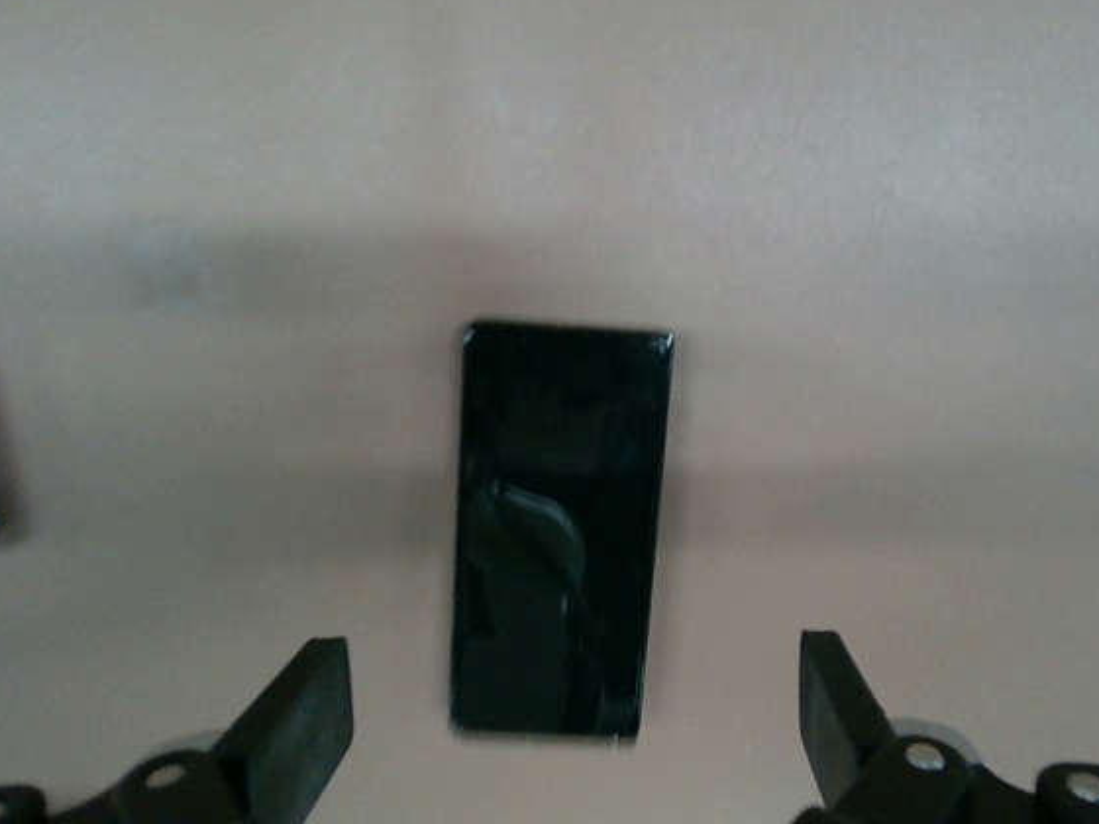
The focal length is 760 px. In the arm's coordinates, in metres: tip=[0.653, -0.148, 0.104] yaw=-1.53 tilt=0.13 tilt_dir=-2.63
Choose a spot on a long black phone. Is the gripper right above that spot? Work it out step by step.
Long black phone: pixel (560, 528)
Where the gripper would land: (578, 477)
Error right in the picture ~ -0.007 m
Error up in the picture ~ -0.020 m
Picture right, in the arm's axes = (cos(yaw), sin(yaw)) = (cos(-1.53), sin(-1.53)) = (0.041, -0.999)
Picture up, in the arm's axes = (-sin(yaw), cos(yaw)) = (0.999, 0.041)
Move = error right * picture right + error up * picture up = -0.007 * (0.041, -0.999) + (-0.020) * (0.999, 0.041) = (-0.020, 0.006) m
Target = tip + move = (0.653, -0.148) + (-0.020, 0.006) = (0.633, -0.142) m
Length of the move = sqrt((-0.020)**2 + 0.006**2) = 0.021 m
Lined up (within 0.02 m)? 0.021 >= 0.02, so no
